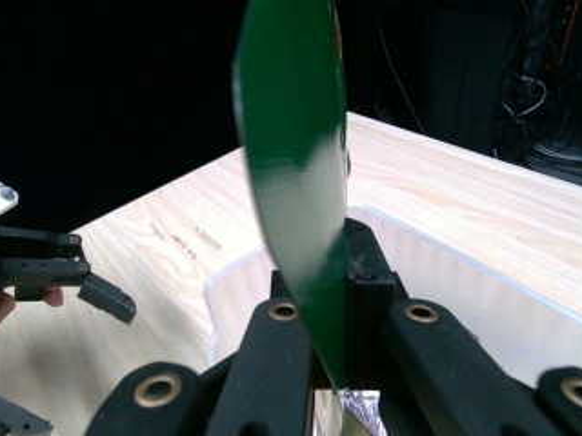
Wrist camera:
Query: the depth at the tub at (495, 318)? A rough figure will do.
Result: Approximately 23 cm.
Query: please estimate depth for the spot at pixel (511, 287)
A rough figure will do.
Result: Approximately 21 cm.
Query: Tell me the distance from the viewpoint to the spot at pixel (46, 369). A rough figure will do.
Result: Approximately 32 cm.
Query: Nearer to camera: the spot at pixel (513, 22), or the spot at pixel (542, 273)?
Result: The spot at pixel (542, 273).
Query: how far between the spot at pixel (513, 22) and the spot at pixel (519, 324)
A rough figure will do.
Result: Approximately 122 cm.
